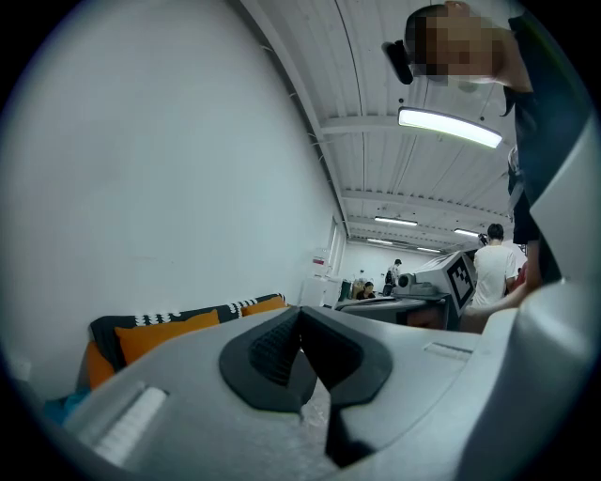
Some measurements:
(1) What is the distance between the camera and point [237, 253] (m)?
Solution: about 0.994 m
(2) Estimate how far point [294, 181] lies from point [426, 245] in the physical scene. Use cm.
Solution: about 442.0 cm
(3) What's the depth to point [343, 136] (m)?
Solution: about 1.756 m
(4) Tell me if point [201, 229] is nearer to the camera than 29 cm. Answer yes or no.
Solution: no
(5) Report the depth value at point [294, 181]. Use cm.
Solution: about 162.1 cm
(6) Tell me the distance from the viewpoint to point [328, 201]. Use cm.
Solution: about 277.3 cm
